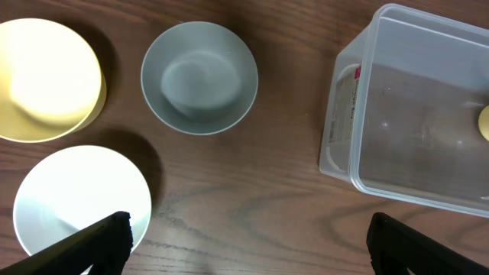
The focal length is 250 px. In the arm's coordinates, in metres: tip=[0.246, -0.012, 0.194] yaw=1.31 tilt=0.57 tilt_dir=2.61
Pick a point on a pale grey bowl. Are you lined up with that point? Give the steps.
Pale grey bowl: at (199, 72)
Going straight down, the gripper lands at: (216, 180)
Error right in the picture ~ -0.022 m
Error up in the picture ~ 0.131 m
Picture right, in the arm's axes = (cos(yaw), sin(yaw)) = (cos(1.31), sin(1.31)) = (0.258, 0.966)
Picture up, in the arm's axes = (-sin(yaw), cos(yaw)) = (-0.966, 0.258)
Move = error right * picture right + error up * picture up = -0.022 * (0.258, 0.966) + 0.131 * (-0.966, 0.258) = (-0.132, 0.013) m
New position = tip + move = (0.246, -0.012) + (-0.132, 0.013) = (0.114, 0.001) m
Distance to move = sqrt((-0.132)**2 + 0.013**2) = 0.133 m
Lined up (within 0.02 m)? 0.133 >= 0.02, so no
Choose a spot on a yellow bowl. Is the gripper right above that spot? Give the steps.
Yellow bowl: at (53, 92)
Going straight down, the gripper lands at: (216, 180)
Error right in the picture ~ -0.184 m
Error up in the picture ~ 0.099 m
Picture right, in the arm's axes = (cos(yaw), sin(yaw)) = (cos(1.31), sin(1.31)) = (0.258, 0.966)
Picture up, in the arm's axes = (-sin(yaw), cos(yaw)) = (-0.966, 0.258)
Move = error right * picture right + error up * picture up = -0.184 * (0.258, 0.966) + 0.099 * (-0.966, 0.258) = (-0.143, -0.152) m
New position = tip + move = (0.246, -0.012) + (-0.143, -0.152) = (0.103, -0.164) m
Distance to move = sqrt((-0.143)**2 + (-0.152)**2) = 0.209 m
Lined up (within 0.02 m)? 0.209 >= 0.02, so no
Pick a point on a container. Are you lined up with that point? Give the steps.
Container: at (405, 147)
Going straight down, the gripper lands at: (216, 180)
Error right in the picture ~ 0.257 m
Error up in the picture ~ 0.043 m
Picture right, in the arm's axes = (cos(yaw), sin(yaw)) = (cos(1.31), sin(1.31)) = (0.258, 0.966)
Picture up, in the arm's axes = (-sin(yaw), cos(yaw)) = (-0.966, 0.258)
Move = error right * picture right + error up * picture up = 0.257 * (0.258, 0.966) + 0.043 * (-0.966, 0.258) = (0.025, 0.259) m
New position = tip + move = (0.246, -0.012) + (0.025, 0.259) = (0.271, 0.247) m
Distance to move = sqrt(0.025**2 + 0.259**2) = 0.260 m
Lined up (within 0.02 m)? 0.260 >= 0.02, so no
